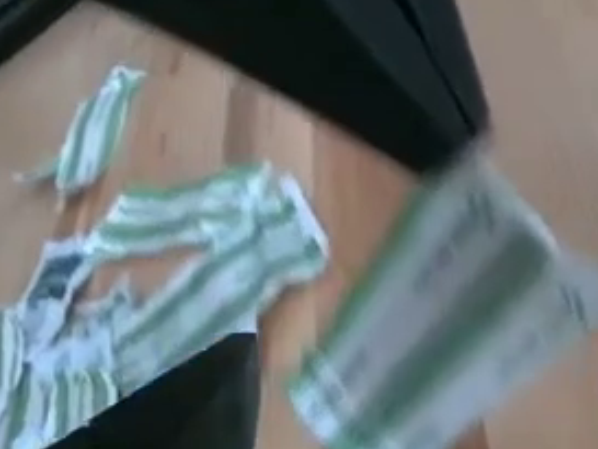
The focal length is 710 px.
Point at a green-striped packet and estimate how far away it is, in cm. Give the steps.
Position in the image: (73, 169)
Opposite edges: (55, 180), (142, 81)
Size in the image = √((142 - 55)² + (180 - 81)²) = 132 px
Physical size ≈ 6.6 cm
Distance = focal length · physical size / size in the image = 710 · 6.6 / 132 = 35.5 cm
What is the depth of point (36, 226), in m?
0.338
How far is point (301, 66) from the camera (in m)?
0.101
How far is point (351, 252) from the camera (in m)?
0.204
